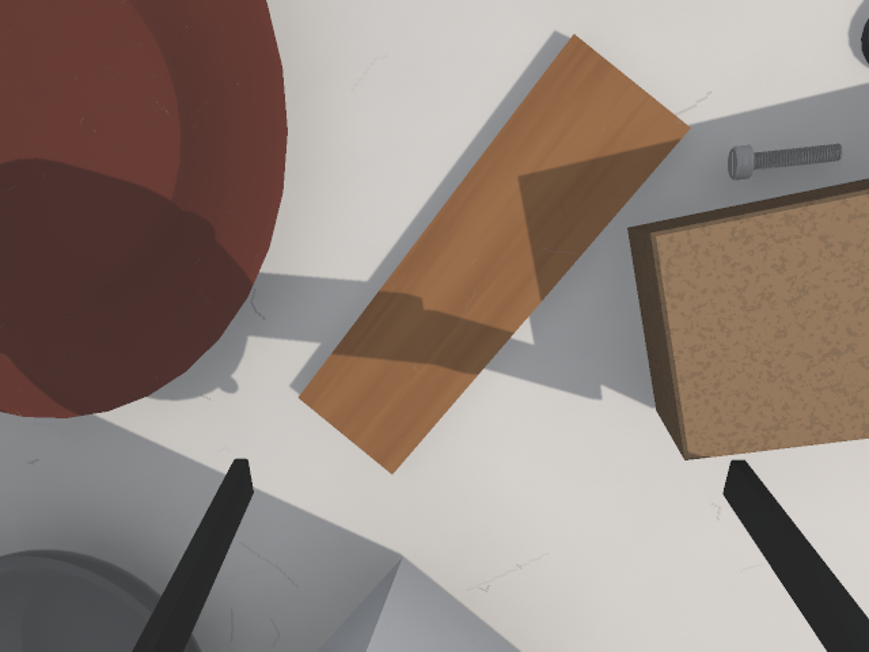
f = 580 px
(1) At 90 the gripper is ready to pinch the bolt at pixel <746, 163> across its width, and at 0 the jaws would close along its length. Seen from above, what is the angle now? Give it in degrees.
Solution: 5 degrees
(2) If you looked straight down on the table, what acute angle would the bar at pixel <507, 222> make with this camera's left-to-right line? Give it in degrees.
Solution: 52 degrees
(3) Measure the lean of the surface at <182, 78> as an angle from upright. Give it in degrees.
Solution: 64 degrees
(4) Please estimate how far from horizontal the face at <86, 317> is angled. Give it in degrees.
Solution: 26 degrees
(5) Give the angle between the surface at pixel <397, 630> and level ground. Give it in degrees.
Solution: 90 degrees
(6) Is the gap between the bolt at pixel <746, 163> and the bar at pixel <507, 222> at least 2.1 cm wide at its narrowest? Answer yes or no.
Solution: no
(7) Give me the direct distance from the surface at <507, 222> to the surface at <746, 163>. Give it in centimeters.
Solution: 5.5 cm
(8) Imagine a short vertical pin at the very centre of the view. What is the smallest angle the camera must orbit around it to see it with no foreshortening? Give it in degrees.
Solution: 75 degrees
